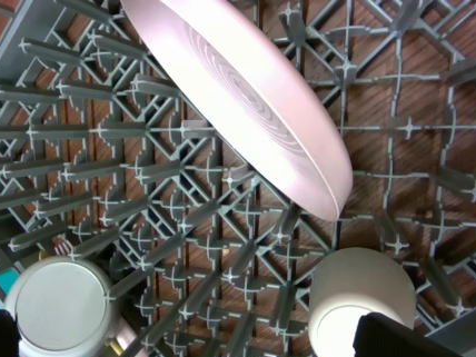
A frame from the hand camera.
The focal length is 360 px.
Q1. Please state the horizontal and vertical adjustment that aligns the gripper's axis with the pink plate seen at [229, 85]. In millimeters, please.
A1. right by 34mm; up by 33mm

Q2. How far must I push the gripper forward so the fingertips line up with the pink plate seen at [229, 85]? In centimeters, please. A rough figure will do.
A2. about 24cm

